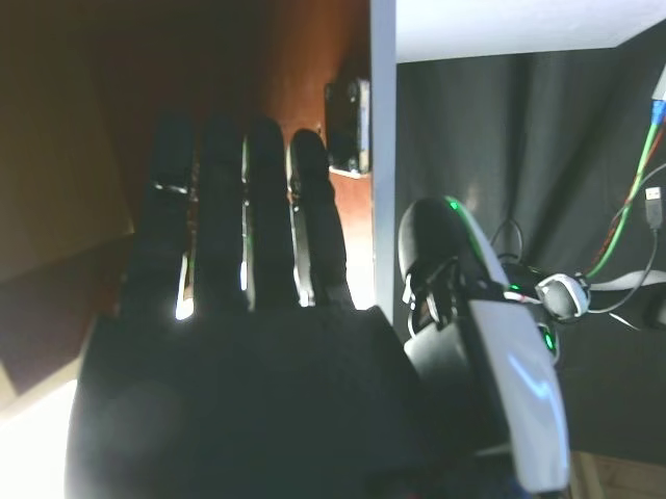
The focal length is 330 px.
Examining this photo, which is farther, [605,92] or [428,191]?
[428,191]

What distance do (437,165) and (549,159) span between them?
0.774 ft

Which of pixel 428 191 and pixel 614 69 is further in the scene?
pixel 428 191

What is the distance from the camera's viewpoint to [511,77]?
64.0 centimetres

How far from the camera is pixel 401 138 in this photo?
2.616 feet

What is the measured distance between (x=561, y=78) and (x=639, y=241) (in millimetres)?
381

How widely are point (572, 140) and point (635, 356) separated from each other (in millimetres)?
543

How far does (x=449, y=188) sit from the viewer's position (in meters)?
0.806

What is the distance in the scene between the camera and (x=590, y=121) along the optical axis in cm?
61.9

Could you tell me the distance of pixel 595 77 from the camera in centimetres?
58.6

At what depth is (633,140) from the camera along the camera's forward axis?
1.994 ft

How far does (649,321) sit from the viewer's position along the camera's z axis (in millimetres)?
472

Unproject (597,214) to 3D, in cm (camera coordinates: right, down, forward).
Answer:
(56.2, -11.4, 68.3)

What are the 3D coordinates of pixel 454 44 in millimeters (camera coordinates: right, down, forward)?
(172, -323, 464)

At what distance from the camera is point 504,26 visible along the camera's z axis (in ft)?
1.285

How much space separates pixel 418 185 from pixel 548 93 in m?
0.324

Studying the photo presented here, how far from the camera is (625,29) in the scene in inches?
15.97

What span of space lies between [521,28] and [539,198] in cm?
41.1

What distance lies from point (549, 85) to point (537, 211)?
0.842ft

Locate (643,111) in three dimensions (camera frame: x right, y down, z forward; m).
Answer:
(0.580, -0.294, 0.583)
